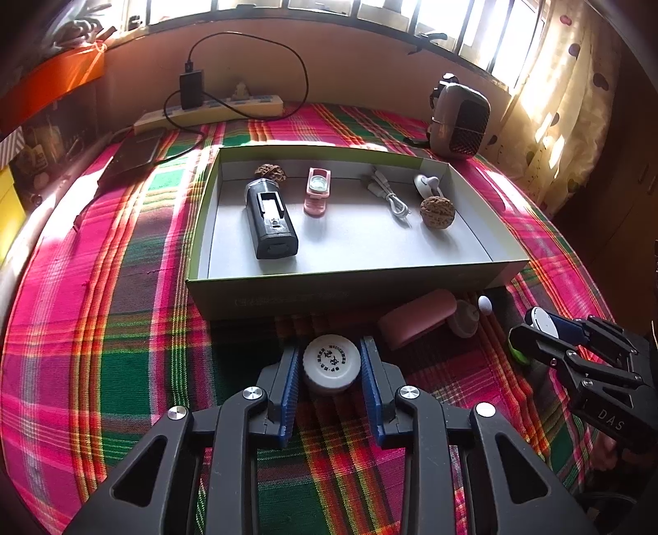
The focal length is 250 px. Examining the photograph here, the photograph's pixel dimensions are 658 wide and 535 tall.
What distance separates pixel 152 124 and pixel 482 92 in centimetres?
78.5

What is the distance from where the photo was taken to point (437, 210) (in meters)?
0.20

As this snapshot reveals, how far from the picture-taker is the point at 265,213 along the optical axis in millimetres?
158

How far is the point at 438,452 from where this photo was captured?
51 millimetres

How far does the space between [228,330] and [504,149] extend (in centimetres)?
88.5

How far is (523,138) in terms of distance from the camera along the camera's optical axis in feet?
1.68

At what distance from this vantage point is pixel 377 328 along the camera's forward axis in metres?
0.15

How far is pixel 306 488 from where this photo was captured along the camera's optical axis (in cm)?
8.7

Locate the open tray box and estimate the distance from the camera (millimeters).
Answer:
(345,283), 125 millimeters

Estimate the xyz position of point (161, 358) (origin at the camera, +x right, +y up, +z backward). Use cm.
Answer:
(-9.1, -4.3, -11.1)

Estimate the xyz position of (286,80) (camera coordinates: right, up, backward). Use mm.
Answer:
(-87, 406, -396)

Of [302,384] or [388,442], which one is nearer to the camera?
[388,442]

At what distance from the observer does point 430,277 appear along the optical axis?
0.14 metres

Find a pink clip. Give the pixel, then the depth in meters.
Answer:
(316, 191), 0.181 meters

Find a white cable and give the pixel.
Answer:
(388, 195)

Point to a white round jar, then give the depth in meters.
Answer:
[332, 363], 0.112 meters

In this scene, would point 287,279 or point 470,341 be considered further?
point 470,341

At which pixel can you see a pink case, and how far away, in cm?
[417,316], 12.9 cm

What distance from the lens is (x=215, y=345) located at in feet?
0.40

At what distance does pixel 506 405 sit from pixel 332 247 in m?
0.17

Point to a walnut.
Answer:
(437, 211)

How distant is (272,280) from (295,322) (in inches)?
1.46
